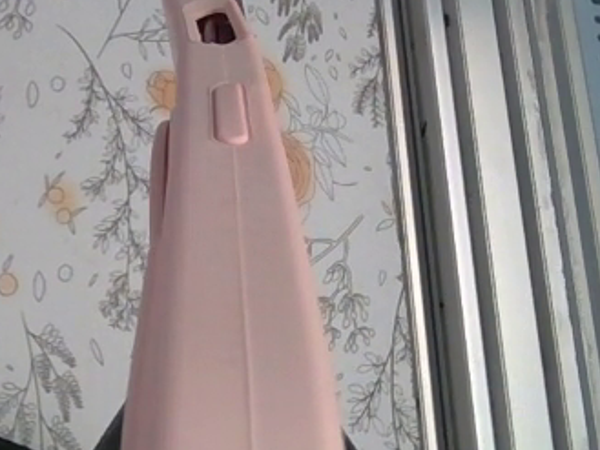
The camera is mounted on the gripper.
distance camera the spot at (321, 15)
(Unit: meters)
0.373m

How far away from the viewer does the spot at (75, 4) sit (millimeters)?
326mm

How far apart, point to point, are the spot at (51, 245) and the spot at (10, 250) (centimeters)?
1.6cm

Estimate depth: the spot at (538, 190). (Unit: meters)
0.398m

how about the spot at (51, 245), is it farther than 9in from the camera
yes

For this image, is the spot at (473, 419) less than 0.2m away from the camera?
no

